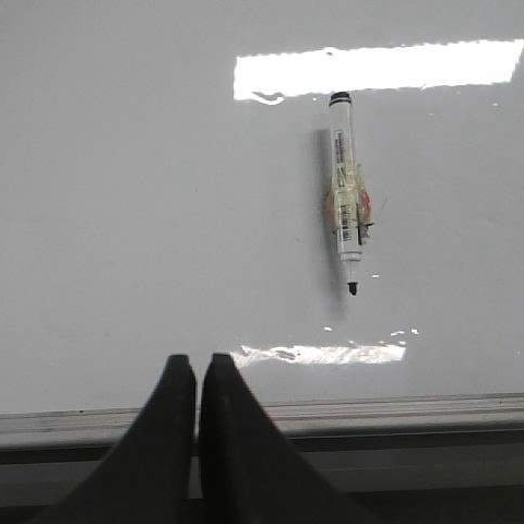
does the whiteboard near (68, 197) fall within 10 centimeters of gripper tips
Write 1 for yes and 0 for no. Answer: 0
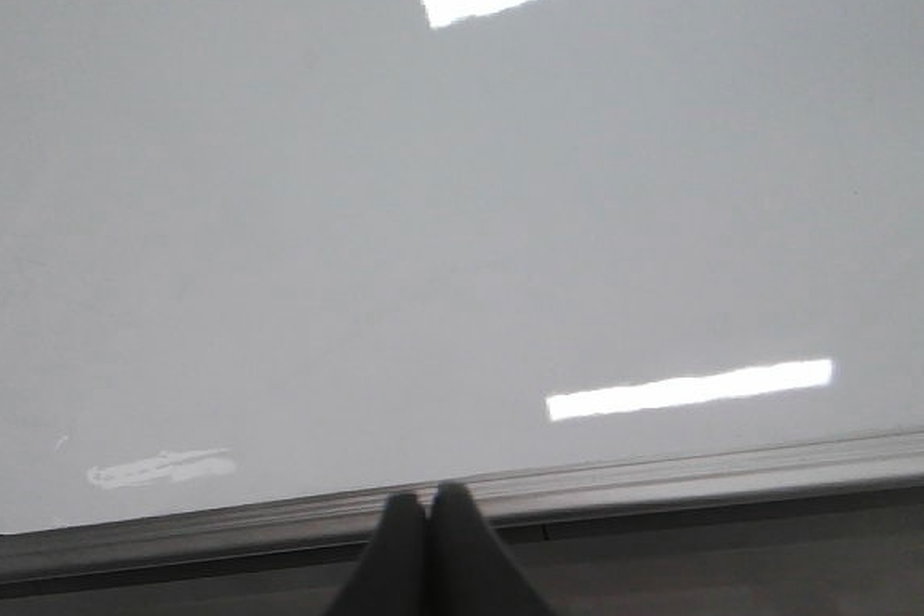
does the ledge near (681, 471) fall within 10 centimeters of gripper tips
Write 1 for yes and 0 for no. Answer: 0
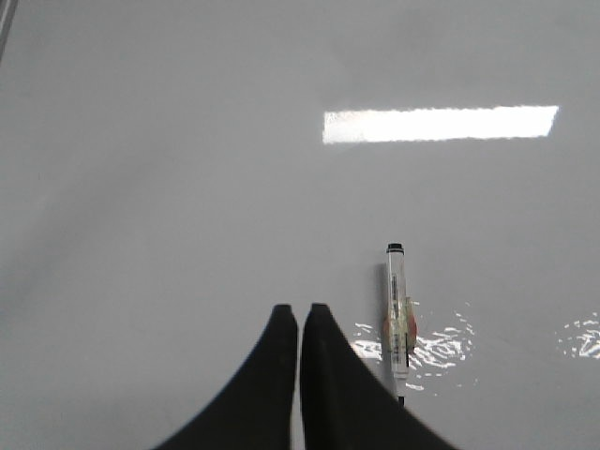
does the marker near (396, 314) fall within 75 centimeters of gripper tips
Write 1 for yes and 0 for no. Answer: 1
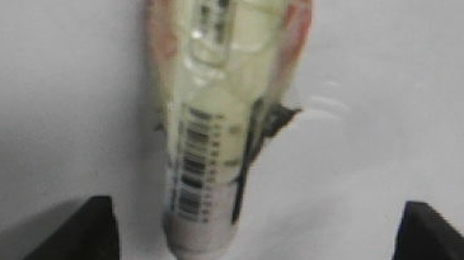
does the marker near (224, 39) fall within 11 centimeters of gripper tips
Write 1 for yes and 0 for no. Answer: 1
